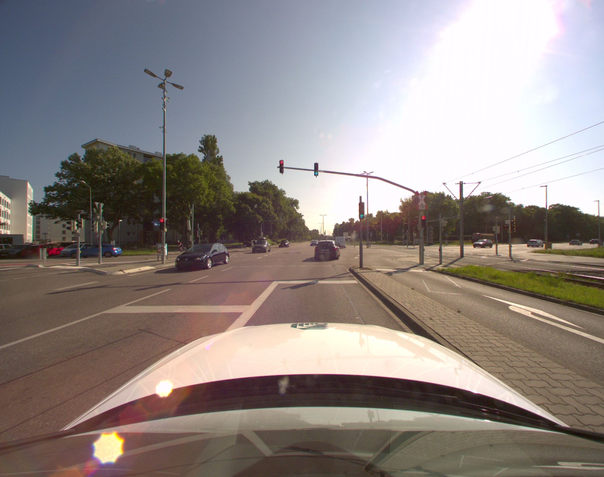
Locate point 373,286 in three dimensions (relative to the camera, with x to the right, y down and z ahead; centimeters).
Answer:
(198, 144, 667)

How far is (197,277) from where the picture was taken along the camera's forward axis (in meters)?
9.55

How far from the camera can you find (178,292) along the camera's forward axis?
6.69 meters

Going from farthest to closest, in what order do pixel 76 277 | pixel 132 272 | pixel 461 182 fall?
pixel 461 182 → pixel 132 272 → pixel 76 277

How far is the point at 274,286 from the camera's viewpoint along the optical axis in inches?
292

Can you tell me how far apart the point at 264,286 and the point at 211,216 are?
4117 cm

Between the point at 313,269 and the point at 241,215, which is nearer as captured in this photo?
the point at 313,269

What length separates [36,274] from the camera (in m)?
11.7

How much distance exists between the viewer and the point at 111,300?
5968 mm

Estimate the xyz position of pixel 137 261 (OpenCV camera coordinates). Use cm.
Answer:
(-1269, 183, 1703)

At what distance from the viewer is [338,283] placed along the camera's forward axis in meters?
7.73

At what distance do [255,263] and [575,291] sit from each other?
13599 mm

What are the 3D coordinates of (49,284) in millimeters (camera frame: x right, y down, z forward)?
(-9703, 1781, 8538)

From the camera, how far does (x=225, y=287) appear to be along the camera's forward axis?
7296 mm

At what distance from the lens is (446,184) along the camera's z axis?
857 inches

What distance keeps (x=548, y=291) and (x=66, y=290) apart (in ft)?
49.4

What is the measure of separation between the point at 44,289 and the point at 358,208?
40.3ft

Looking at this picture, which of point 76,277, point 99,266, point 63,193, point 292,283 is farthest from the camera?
point 63,193

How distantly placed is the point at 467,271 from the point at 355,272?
16.5ft

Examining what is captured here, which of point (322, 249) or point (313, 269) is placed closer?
point (313, 269)

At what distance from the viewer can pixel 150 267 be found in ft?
43.2

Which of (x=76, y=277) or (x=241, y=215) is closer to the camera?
(x=76, y=277)

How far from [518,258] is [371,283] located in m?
20.1
